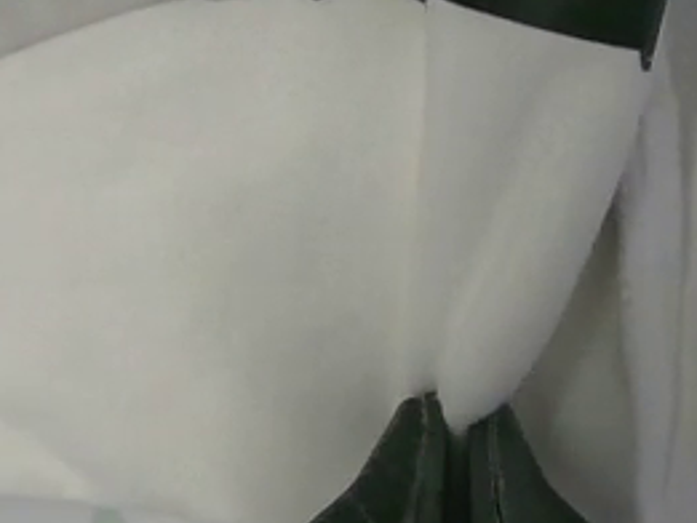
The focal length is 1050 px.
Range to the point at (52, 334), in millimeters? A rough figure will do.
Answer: about 171 millimeters
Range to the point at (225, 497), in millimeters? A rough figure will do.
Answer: about 172 millimeters
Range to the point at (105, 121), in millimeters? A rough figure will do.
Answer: about 161 millimeters
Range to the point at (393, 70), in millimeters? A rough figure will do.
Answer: about 145 millimeters
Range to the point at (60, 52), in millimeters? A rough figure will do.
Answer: about 161 millimeters
